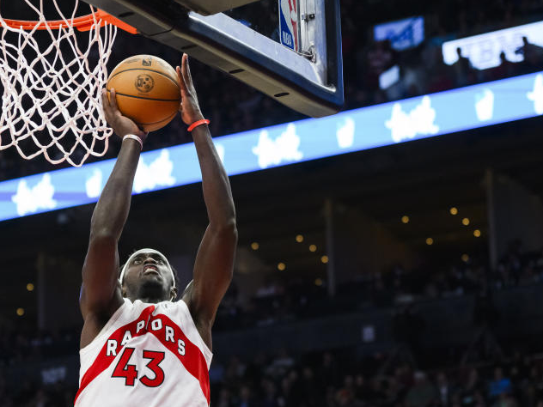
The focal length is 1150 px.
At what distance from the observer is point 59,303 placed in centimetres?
2397

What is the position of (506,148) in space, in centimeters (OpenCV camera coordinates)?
(388, -90, 1904)

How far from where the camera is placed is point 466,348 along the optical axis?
1791 cm

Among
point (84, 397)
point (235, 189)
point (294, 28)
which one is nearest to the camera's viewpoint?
point (84, 397)

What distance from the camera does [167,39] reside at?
394 centimetres

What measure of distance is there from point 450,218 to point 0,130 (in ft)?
59.7

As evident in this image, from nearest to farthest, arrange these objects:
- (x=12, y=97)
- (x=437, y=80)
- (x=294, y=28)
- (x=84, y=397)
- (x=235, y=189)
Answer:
(x=84, y=397) → (x=294, y=28) → (x=12, y=97) → (x=437, y=80) → (x=235, y=189)

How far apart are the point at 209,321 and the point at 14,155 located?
1629 centimetres

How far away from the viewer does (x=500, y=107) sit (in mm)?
15986

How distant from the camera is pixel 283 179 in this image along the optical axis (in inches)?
775

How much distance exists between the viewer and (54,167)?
59.0ft

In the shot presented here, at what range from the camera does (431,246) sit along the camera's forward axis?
24650mm

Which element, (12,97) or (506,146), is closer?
(12,97)

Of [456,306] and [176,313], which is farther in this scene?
[456,306]

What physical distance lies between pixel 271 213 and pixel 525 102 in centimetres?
707

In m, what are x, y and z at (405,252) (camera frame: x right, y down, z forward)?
(2.82, 1.03, 24.08)

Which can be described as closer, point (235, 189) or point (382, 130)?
point (382, 130)

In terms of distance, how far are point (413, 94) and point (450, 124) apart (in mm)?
684

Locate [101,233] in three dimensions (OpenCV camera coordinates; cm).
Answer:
(-52, 9, 353)

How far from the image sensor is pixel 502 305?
17846 millimetres

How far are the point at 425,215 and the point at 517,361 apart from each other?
7.74 metres

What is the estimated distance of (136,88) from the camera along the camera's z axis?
13.0ft

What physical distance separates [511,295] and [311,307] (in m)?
3.58
